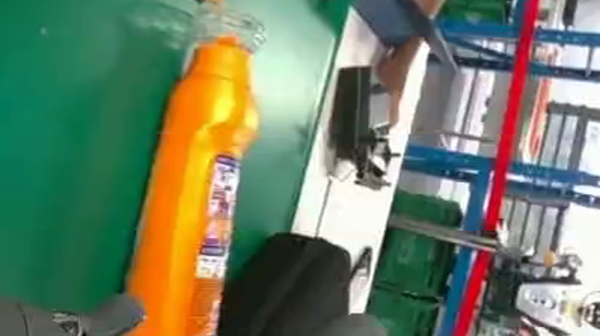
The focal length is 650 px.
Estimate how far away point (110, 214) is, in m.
0.513
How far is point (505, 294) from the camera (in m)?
4.193
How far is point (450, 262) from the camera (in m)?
2.702
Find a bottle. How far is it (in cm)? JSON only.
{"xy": [211, 113], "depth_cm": 51.3}
